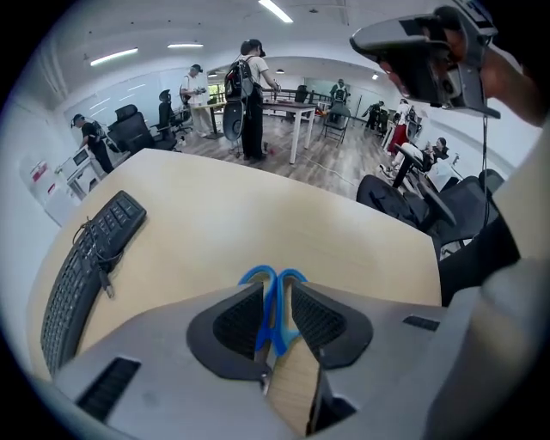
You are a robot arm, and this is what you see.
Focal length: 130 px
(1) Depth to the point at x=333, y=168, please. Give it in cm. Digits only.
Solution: 174
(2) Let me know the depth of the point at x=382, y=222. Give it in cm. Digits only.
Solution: 18
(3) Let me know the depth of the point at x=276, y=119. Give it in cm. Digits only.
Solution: 355
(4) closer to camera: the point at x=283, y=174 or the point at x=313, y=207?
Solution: point at x=313, y=207
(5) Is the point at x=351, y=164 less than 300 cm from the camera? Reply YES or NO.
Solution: YES.
